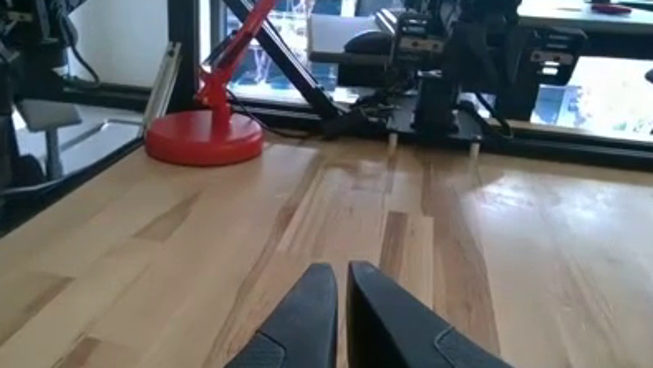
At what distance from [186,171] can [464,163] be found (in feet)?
1.144

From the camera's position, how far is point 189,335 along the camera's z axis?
350 mm

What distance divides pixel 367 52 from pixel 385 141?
0.873 feet

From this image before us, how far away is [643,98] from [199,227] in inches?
119.48

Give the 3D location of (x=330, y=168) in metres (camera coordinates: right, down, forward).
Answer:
(0.004, -0.018, 0.649)

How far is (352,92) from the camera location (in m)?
0.927

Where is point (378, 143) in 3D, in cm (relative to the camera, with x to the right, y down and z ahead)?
(7.0, -5.5, 74.9)

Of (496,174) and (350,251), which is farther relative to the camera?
(496,174)

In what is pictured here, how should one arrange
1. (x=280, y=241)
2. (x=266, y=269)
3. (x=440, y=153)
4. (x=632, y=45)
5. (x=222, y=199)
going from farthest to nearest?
(x=632, y=45) → (x=440, y=153) → (x=222, y=199) → (x=280, y=241) → (x=266, y=269)

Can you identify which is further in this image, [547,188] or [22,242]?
[547,188]

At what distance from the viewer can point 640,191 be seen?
653mm

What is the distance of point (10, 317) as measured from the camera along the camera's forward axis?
1.143 feet

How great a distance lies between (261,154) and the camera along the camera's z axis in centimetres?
67.4

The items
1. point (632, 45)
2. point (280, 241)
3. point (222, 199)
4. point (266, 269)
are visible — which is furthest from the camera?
point (632, 45)

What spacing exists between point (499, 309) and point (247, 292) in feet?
0.615

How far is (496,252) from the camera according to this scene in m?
0.489

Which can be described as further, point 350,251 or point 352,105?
point 352,105

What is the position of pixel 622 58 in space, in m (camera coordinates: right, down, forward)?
(0.506, -0.215, 0.967)

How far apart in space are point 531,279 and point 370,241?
5.34 inches

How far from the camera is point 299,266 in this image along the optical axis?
0.440 metres

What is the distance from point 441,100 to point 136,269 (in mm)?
473

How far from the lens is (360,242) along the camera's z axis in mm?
485

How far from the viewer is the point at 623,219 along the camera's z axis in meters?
0.575
